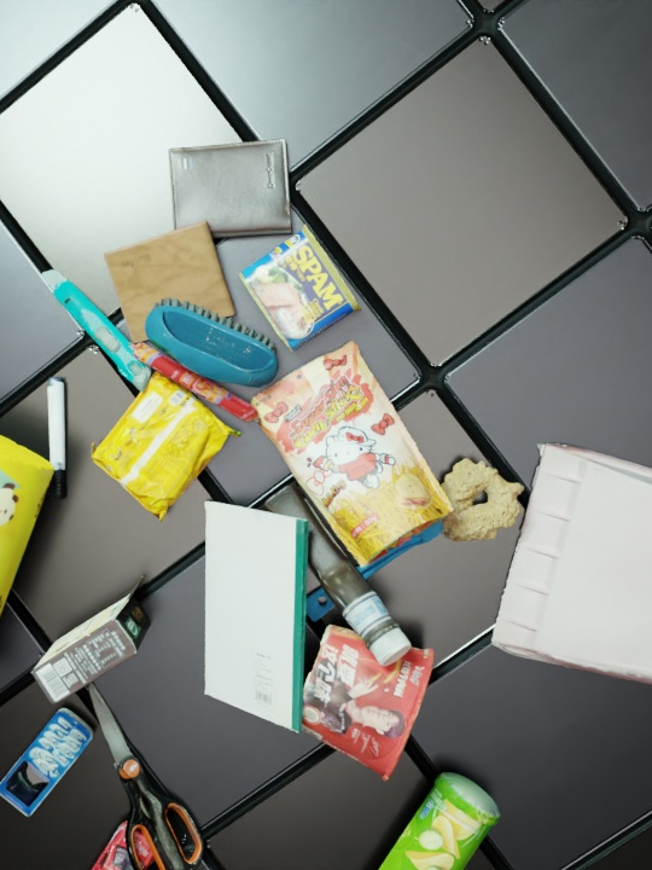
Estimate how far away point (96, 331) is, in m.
1.15
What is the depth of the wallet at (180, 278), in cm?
114.2
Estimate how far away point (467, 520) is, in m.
1.11
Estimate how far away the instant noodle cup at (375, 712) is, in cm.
110.8
